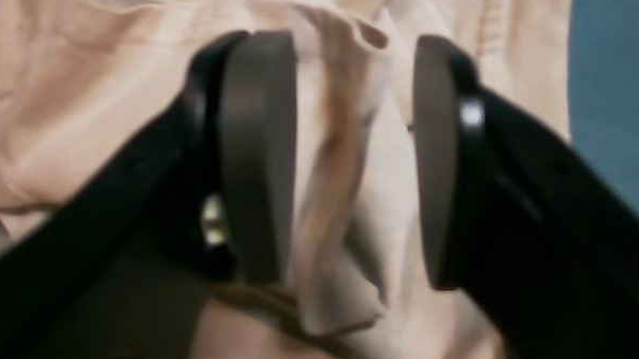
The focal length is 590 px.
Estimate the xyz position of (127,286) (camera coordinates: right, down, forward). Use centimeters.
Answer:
(-2.2, 1.2, 7.1)

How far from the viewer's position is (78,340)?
64 millimetres

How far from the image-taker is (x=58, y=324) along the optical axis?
6.0 cm

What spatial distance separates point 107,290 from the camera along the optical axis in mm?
67

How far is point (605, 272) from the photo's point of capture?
0.061m

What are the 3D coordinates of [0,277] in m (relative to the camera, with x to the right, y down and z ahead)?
(-0.033, 0.010, 0.064)

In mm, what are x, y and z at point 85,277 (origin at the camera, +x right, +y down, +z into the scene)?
(-24, 10, 63)

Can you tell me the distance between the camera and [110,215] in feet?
0.235

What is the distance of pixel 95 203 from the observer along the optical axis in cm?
7.4

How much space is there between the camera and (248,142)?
0.085 metres

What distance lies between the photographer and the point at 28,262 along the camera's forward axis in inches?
2.58

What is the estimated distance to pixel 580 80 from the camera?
0.178m
